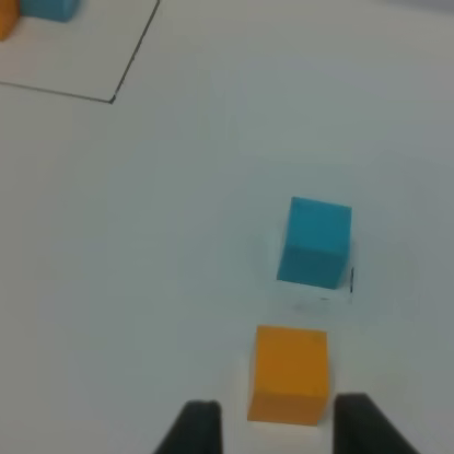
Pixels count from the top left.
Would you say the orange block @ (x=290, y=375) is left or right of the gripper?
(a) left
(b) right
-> (b) right
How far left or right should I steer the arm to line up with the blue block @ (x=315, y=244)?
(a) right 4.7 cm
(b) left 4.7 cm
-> (a) right 4.7 cm
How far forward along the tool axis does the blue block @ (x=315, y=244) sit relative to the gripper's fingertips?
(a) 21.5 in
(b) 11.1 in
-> (b) 11.1 in
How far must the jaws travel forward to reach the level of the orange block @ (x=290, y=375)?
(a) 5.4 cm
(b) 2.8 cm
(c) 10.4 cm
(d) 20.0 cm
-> (d) 20.0 cm
